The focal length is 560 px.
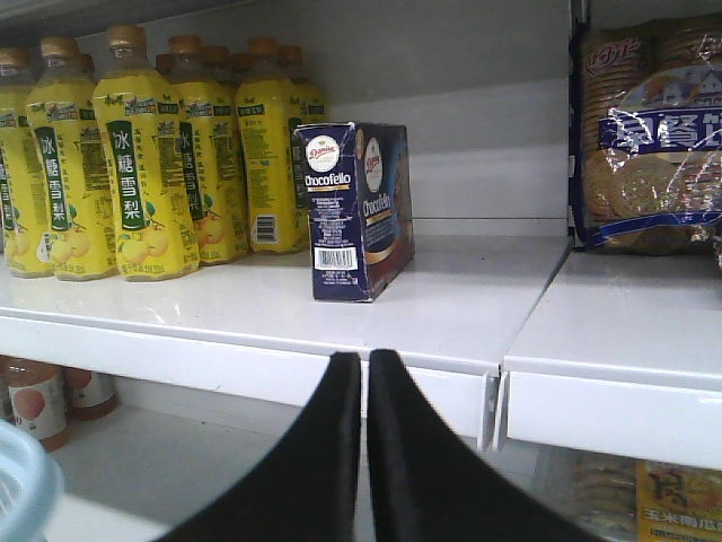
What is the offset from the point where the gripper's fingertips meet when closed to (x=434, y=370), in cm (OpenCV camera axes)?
(3.6, 2.7, 15.0)

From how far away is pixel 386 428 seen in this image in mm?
92

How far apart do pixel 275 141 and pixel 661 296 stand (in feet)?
1.216

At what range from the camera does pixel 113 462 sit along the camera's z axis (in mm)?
783

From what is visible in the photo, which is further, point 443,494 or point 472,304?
point 472,304

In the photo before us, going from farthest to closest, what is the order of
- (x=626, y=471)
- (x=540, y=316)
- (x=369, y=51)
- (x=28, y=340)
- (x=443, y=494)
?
1. (x=369, y=51)
2. (x=626, y=471)
3. (x=28, y=340)
4. (x=540, y=316)
5. (x=443, y=494)

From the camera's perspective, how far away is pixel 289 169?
566 millimetres

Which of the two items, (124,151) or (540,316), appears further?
(124,151)

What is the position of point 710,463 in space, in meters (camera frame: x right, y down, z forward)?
(0.130, 0.078, 0.207)

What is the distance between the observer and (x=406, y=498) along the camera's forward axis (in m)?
0.072

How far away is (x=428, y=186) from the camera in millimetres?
624

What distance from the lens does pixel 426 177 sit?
62.2 cm

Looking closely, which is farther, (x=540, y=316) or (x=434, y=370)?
(x=540, y=316)

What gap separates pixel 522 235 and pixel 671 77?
210 mm

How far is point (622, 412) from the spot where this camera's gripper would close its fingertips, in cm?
14.9

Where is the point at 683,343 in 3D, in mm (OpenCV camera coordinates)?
(147, 41, 254)

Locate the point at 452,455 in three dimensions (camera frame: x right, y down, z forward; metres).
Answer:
(0.013, 0.029, 0.080)

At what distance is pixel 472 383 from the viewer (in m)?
0.262

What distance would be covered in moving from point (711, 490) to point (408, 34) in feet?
1.710

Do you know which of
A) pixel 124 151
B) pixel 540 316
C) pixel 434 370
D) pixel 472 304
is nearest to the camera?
pixel 434 370

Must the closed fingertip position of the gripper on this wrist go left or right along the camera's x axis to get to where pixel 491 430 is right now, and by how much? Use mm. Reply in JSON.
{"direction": "right", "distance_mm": 60}

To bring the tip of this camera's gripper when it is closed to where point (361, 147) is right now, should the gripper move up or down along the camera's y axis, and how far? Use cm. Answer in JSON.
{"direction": "up", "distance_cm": 10.2}

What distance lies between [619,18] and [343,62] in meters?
0.287

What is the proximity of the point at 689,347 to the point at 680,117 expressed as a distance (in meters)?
0.244

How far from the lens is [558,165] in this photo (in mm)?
558

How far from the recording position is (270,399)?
12.37 inches

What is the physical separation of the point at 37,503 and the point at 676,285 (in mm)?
369
